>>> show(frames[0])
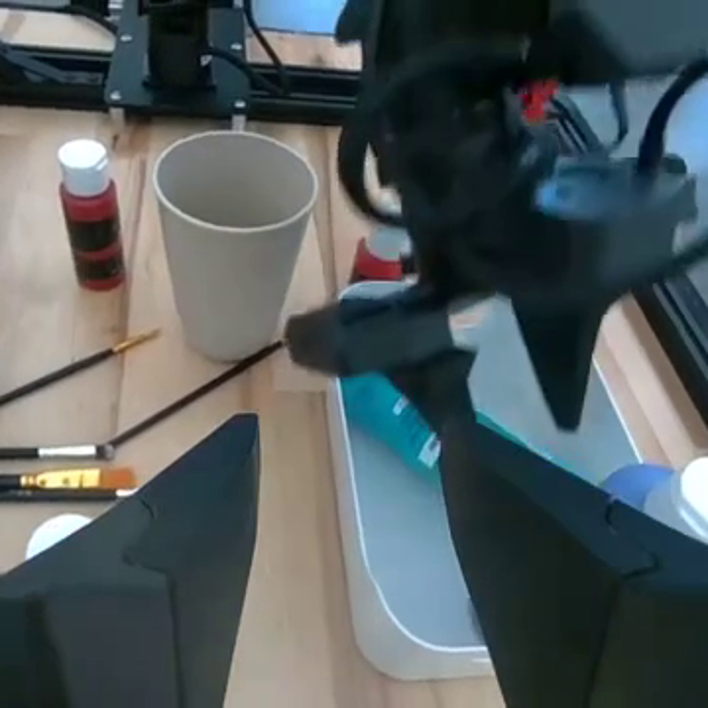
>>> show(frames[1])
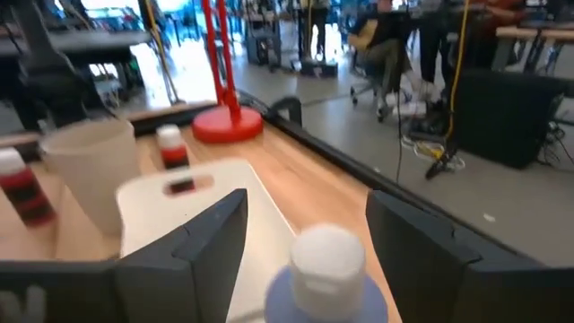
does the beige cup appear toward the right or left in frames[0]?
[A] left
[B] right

A

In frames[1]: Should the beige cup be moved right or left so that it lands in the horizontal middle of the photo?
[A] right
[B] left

A

